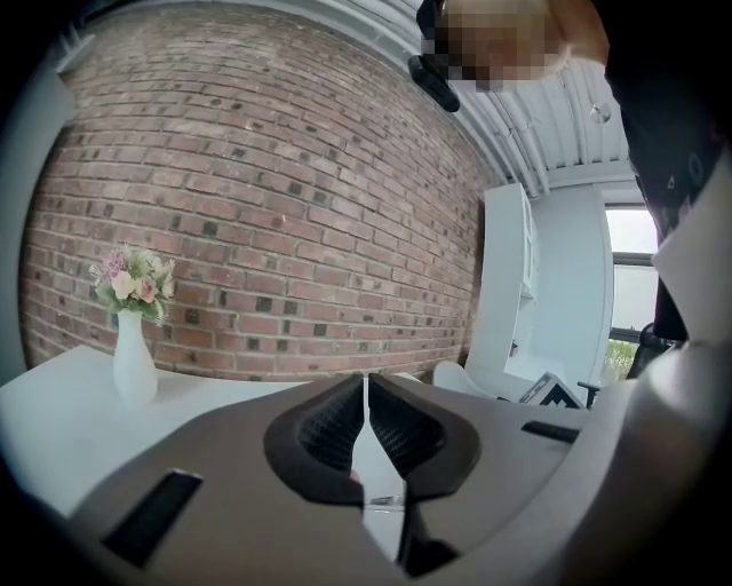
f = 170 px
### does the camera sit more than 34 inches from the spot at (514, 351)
Yes

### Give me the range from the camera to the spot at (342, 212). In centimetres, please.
Around 56.0 centimetres

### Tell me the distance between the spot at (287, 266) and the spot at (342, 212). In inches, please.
Around 10.2 inches

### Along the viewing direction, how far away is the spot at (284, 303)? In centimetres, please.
Around 48.6 centimetres

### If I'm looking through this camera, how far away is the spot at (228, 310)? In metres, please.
Around 0.404 metres

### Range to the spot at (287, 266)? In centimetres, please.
Around 48.3 centimetres

